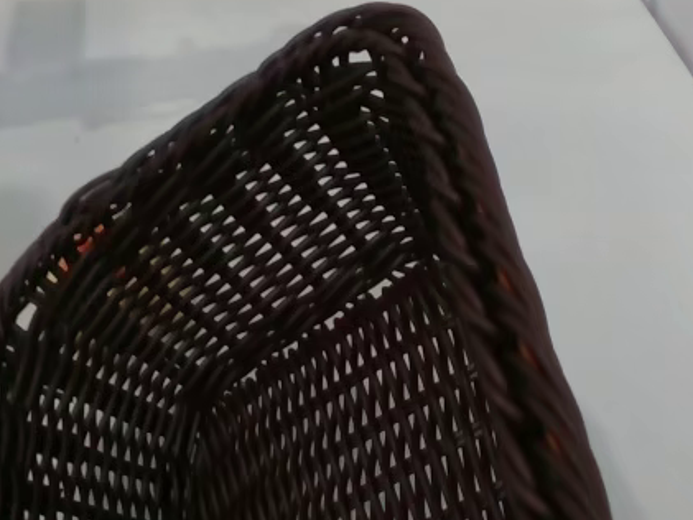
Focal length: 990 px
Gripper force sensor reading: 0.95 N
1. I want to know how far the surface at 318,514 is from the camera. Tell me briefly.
The depth is 36.4 cm.
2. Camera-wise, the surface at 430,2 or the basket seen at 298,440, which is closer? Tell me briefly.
Going with the basket seen at 298,440.
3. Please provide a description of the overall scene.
A dark brown woven basket with a thick braided rim fills much of the view, seen from above and at close range. Its visible interior appears empty, and a pale surface surrounds it. Hints of orange and yellow show through the weave on the left side.
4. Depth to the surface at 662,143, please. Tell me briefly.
54.5 cm or so.
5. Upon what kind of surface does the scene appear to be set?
The scene appears to be set on a plain, pale whitish-grey surface.
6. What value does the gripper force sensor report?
0.95 N
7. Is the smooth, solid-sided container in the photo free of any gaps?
No, its sides are woven with gaps.
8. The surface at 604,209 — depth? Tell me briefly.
50.8 cm, roughly.
